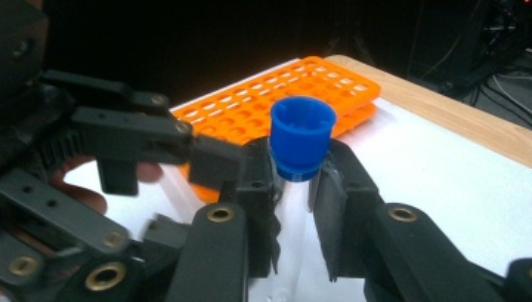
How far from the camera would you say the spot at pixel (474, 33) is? Roughly 50.3 inches.
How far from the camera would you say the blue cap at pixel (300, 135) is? Roughly 2.7 inches.
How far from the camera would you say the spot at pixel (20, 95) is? Roughly 4.8 inches.
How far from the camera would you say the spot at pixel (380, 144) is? Roughly 14.4 inches.
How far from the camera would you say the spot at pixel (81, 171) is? Roughly 14.6 inches.
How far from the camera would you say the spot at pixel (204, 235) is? Roughly 2.4 inches.
